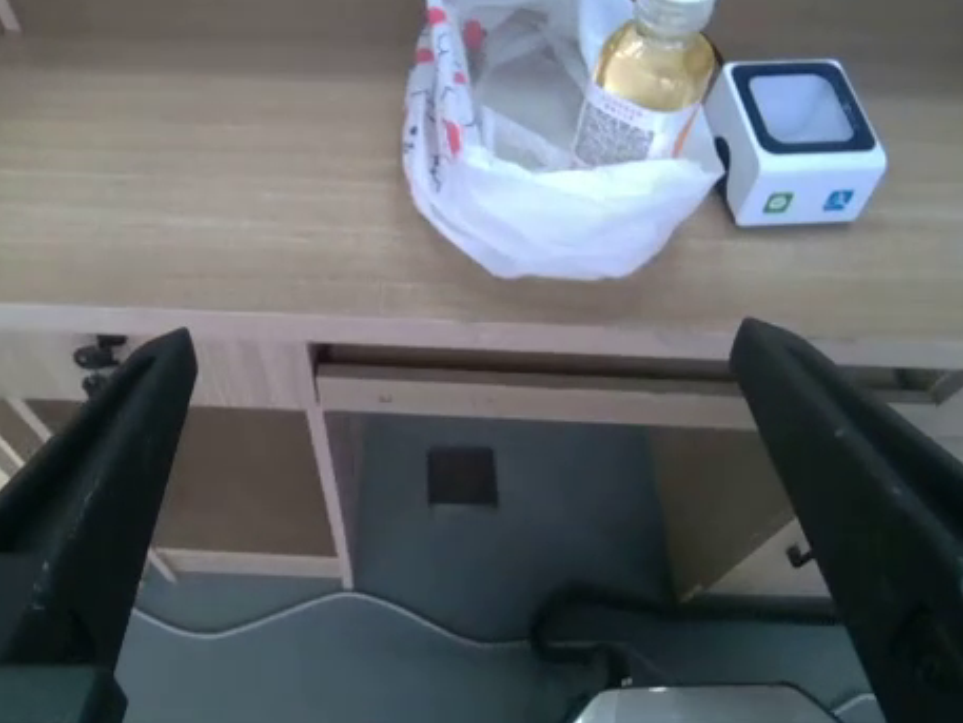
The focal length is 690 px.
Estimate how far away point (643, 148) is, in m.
0.406
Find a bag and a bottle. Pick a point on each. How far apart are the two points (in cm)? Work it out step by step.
Bag: at (544, 218), depth ~ 40.1 cm
Bottle: at (656, 62), depth ~ 37.4 cm
Difference in the image plane ~ 9.7 cm
Depth difference = 40.1 - 37.4 = 2.7 cm
Distance = sqrt(difference in the image plane**2 + depth difference**2) = sqrt(9.7**2 + 2.7**2) = 10.1 cm
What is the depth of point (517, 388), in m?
0.538
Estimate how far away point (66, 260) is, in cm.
47.1
